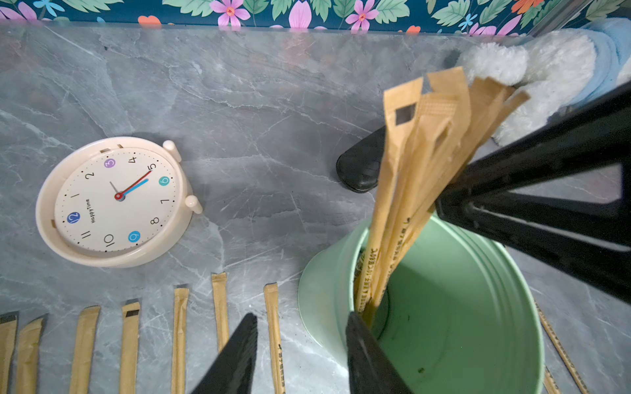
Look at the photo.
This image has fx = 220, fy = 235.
Query: Estimate how much forward motion is left before the fingertips come level with the clock near (x=115, y=201).
Result: about 13.1 cm
Query: How far to the left or right of where the gripper is pointing is the clock near (x=115, y=201)?
Result: left 18.7 cm
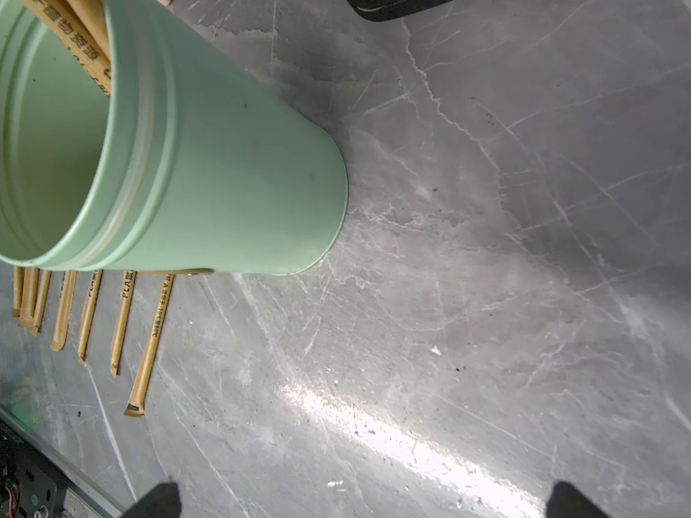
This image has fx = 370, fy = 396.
Query: Estimate how much forward motion is left before the fingertips come level with the straws near (x=121, y=331).
Result: about 22.2 cm
Query: How far to the left or right of where the gripper is pointing is the straws near (x=121, y=331)?
Result: left 21.1 cm
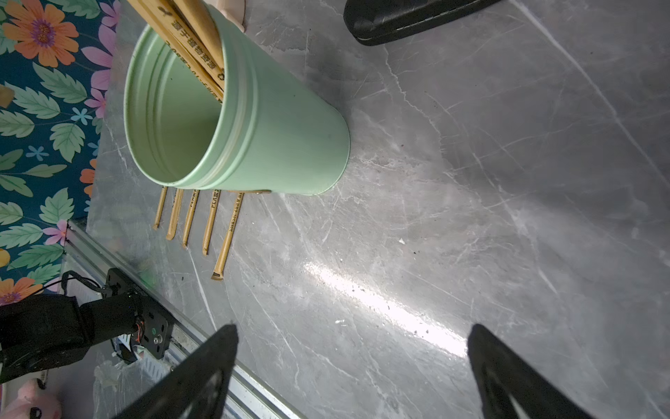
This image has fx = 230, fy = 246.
Query: Estimate how much forward motion is left before the fingertips come level with the container near (x=253, y=133).
Result: about 8.0 cm
Query: How far to the left or right of where the gripper is pointing is the container near (x=253, y=133)?
Result: left 5.6 cm
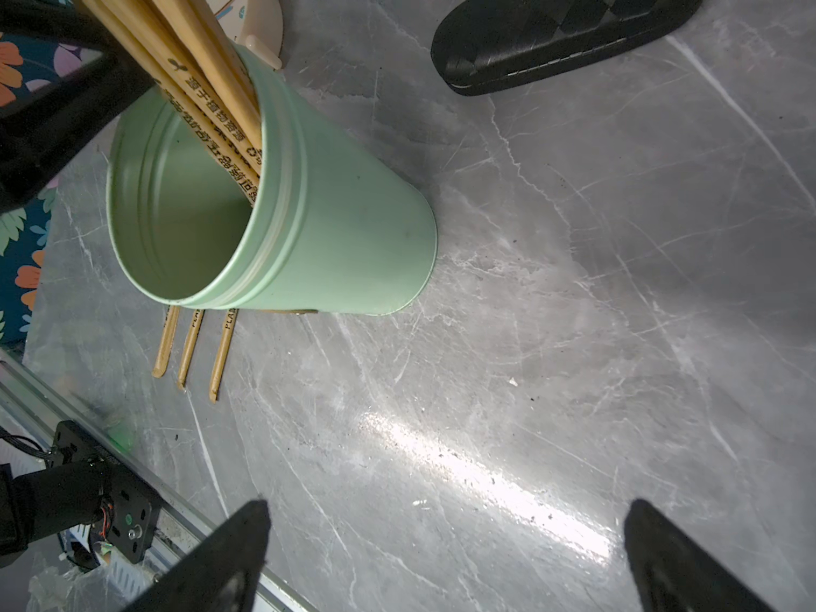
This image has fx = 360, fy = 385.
Query: Estimate how much forward motion is left before the fingertips come level with the container near (x=338, y=223).
Result: about 10.4 cm
Query: How far to the left or right of where the gripper is pointing is the container near (x=338, y=223)?
Result: left 4.5 cm
